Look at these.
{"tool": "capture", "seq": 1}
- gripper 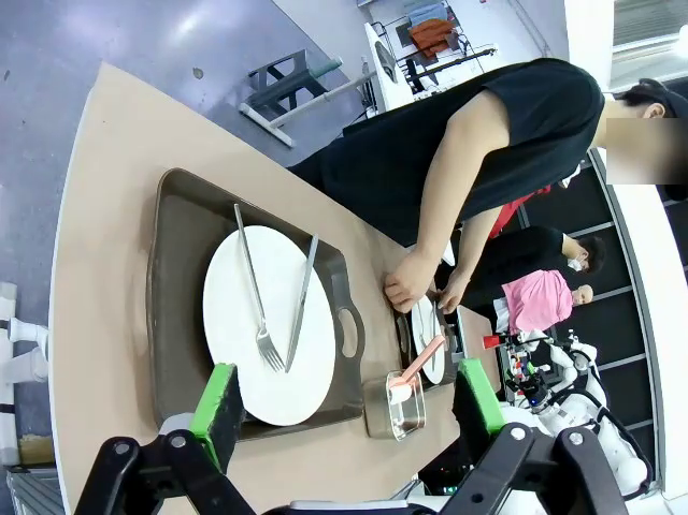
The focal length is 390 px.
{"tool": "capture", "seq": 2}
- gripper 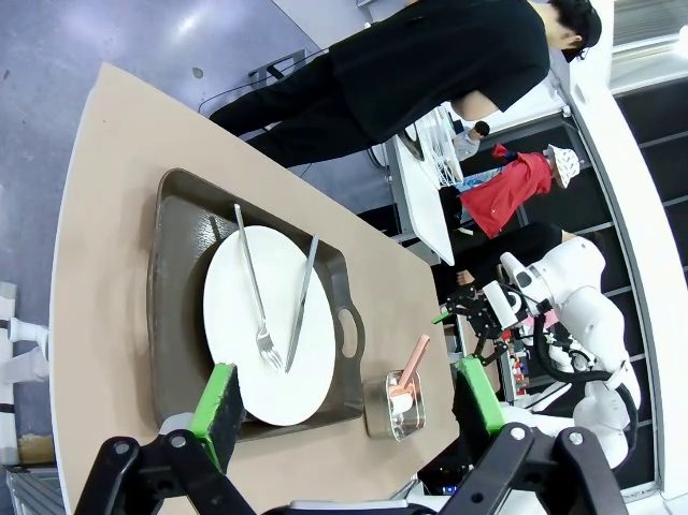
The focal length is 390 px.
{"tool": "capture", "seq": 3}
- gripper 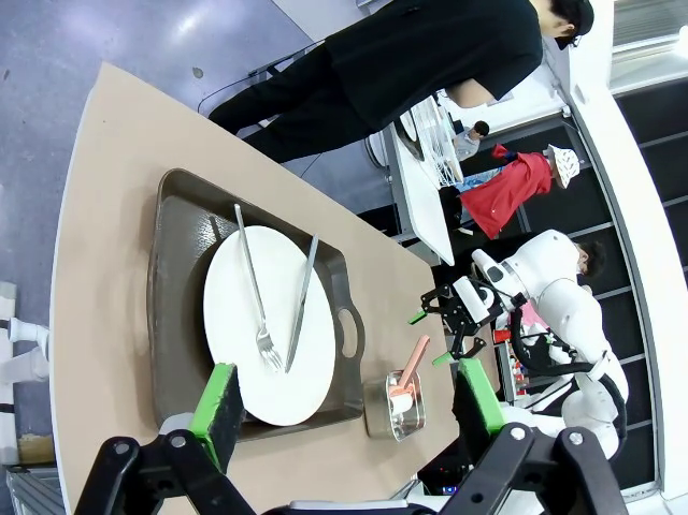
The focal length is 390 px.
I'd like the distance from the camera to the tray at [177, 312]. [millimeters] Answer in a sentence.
The depth of the tray at [177, 312] is 376 millimeters.
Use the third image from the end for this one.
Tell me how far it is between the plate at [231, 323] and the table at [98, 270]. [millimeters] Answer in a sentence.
The estimated distance from the table at [98, 270] to the plate at [231, 323] is 163 millimeters.
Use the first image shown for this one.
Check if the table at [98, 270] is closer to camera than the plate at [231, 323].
yes
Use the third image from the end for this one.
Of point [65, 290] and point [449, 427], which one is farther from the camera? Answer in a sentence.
Between point [449, 427] and point [65, 290], the object deeper in the scene is point [449, 427].
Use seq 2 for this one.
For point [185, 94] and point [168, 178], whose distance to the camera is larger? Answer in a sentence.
When point [185, 94] and point [168, 178] are compared by camera distance, the farther is point [185, 94].
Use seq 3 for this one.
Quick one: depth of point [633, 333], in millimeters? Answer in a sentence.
The z-distance from the camera to point [633, 333] is 3311 millimeters.
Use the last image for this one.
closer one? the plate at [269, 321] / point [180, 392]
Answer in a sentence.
Looking at the plate at [269, 321] and point [180, 392], what sits nearer the lens is point [180, 392].
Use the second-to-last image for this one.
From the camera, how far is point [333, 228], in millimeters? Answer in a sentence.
Measured from the camera, point [333, 228] is 743 millimeters away.
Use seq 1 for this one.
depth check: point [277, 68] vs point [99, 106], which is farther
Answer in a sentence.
Between point [277, 68] and point [99, 106], the object deeper in the scene is point [277, 68].
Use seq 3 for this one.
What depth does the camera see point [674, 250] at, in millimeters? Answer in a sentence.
Point [674, 250] has a depth from the camera of 3089 millimeters.
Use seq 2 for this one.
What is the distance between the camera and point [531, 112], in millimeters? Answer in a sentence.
Measured from the camera, point [531, 112] is 4233 millimeters away.
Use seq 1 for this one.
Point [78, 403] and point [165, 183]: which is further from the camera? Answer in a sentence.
Between point [78, 403] and point [165, 183], the one lying at greater depth is point [165, 183].
